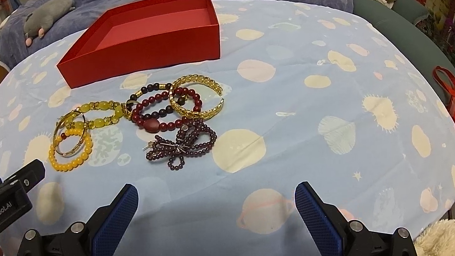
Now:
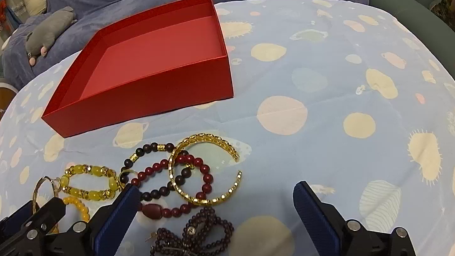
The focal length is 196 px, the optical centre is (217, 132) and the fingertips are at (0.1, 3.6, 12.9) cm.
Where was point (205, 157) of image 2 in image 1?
[197, 91]
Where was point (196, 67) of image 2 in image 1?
[192, 32]
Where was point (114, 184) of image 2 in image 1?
[120, 111]
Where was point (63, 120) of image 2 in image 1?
[74, 71]
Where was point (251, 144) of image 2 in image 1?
[231, 86]
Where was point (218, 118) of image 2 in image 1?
[208, 69]
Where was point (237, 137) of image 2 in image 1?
[221, 81]
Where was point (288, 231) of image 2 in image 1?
[260, 138]
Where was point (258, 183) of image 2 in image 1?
[236, 108]
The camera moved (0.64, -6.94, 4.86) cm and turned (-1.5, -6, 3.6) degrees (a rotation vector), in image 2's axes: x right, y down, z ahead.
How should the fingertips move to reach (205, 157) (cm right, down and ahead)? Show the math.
Match in image 1: (197, 91)
Lens distortion: small
With the camera's turn undone = (197, 91) rotated by (1.5, 6, -3.6) degrees = (215, 87)
Disparity in y = 87 - 157 = -70 px
Pixels from centre = 87 - 132 = -45 px
Depth = (focal length × move down - pixels from centre × move ahead) / disparity = (196 × (-6.94) - (-45) × 4.86) / (-70) = (-1360.24 - (-218.7)) / (-70) = -1141.54 / (-70) = 16.3 cm
Right of the camera ≈ -0.9 cm
Down from the camera ≈ 2.2 cm
Offset = (right, down, depth) - fingertips = (-0.9, 2.2, 16.3) - (0.1, 3.6, 12.9) = (-1.0, -1.4, 3.4) cm
Between the fingers? no
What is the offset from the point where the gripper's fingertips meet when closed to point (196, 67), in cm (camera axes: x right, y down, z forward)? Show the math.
Match in image 1: (192, 32)
Lens distortion: too large to triangulate
Estimated depth ≈ 15.8 cm
Right of the camera ≈ -1.7 cm
Down from the camera ≈ -5.4 cm
Offset = (right, down, depth) - fingertips = (-1.7, -5.4, 15.8) - (0.1, 3.6, 12.9) = (-1.8, -9.0, 2.9) cm
Between the fingers? no
